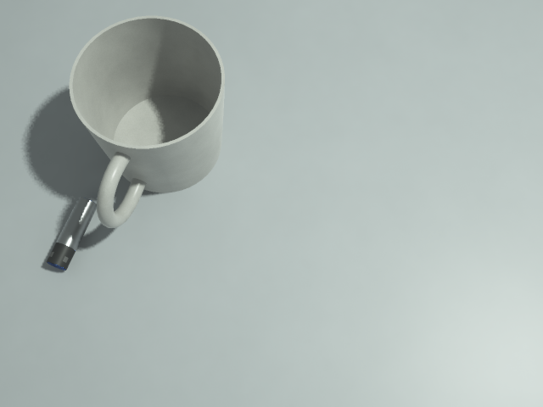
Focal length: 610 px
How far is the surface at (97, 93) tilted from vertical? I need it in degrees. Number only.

4

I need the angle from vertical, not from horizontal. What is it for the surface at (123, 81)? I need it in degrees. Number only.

5

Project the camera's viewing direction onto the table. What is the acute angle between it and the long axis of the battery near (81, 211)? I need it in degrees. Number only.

16

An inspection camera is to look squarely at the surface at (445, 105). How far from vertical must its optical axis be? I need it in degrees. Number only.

0

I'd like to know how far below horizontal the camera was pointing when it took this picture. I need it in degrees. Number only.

69

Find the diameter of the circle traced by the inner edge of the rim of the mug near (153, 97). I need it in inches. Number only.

3.6

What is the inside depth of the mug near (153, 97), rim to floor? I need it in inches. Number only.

3.3

